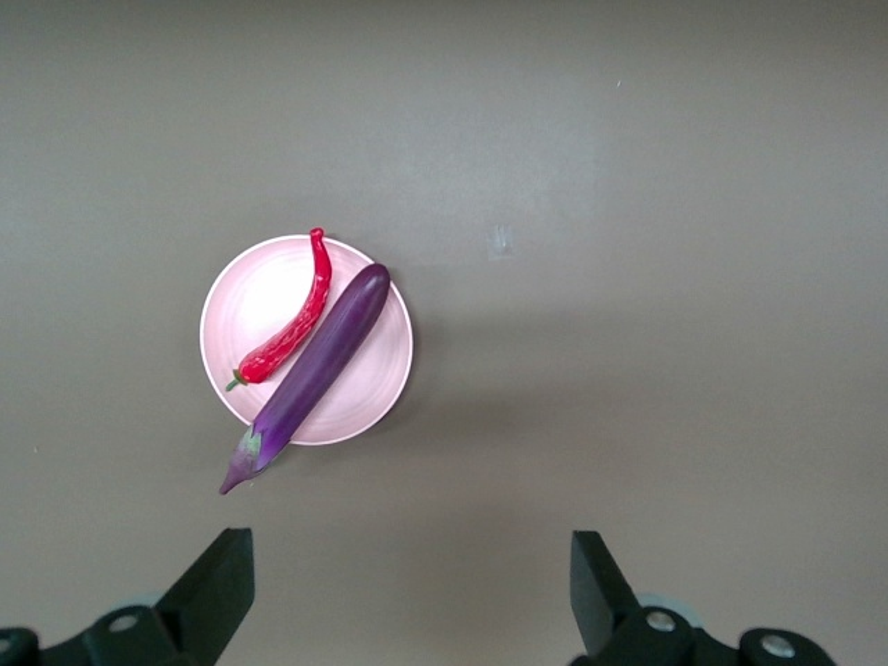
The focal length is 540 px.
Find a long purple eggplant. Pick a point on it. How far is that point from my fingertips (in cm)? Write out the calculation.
Where the fingertips would meet: pixel (414, 542), depth ≈ 16.4 cm
Long purple eggplant: pixel (328, 353), depth ≈ 47.8 cm
Ahead = object depth − fingertip depth = 47.8 − 16.4 = 31.4 cm
Right of the fingertips ≈ -9.6 cm
Down from the fingertips ≈ -5.0 cm
Total distance = √(ahead² + right² + down²) = √(31.4² + (-9.6)² + (-5.0)²) = 33.2 cm
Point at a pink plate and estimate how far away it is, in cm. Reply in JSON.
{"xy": [260, 290], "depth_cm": 50.9}
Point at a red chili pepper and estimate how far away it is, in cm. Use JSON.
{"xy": [260, 364], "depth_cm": 50.1}
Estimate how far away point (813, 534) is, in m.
0.546
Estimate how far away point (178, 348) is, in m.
0.527
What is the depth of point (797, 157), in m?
0.485
